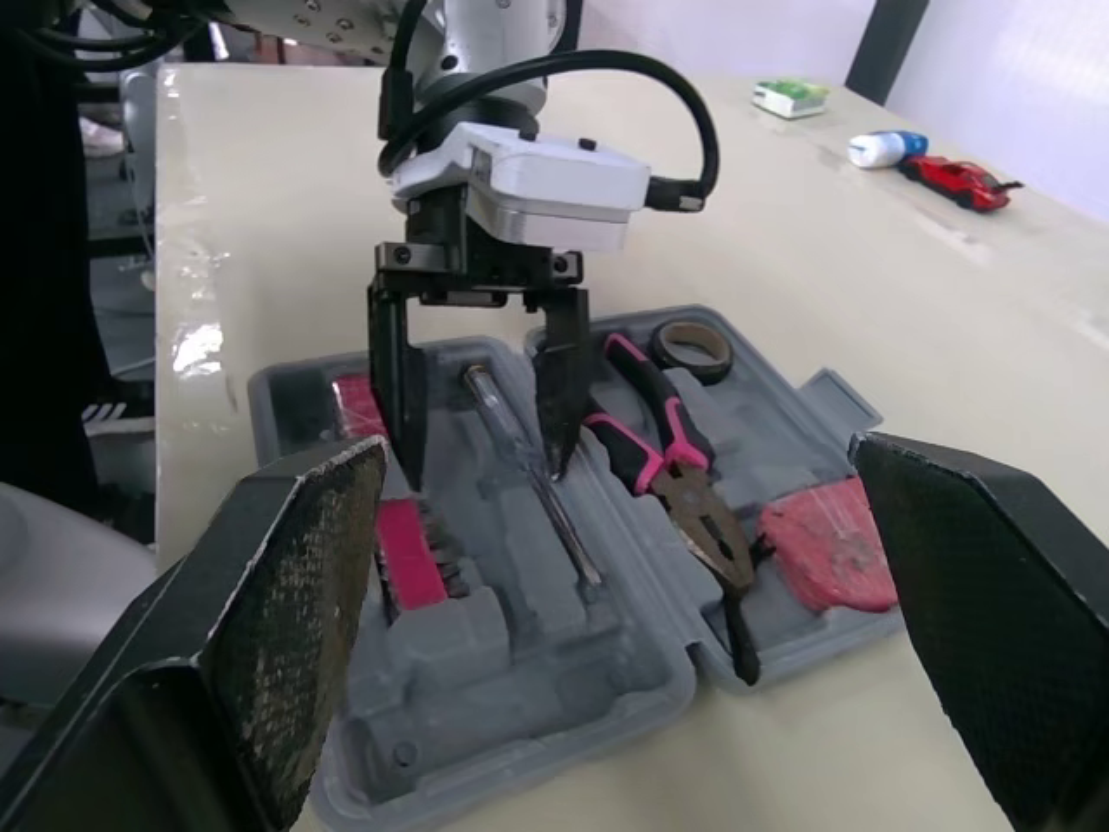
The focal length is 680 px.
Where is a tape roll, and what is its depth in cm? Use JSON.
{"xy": [687, 345], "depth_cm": 35.5}
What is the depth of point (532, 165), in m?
0.17
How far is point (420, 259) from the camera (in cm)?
23.1
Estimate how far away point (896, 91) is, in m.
0.89
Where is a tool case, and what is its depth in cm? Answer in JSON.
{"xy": [491, 689], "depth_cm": 21.7}
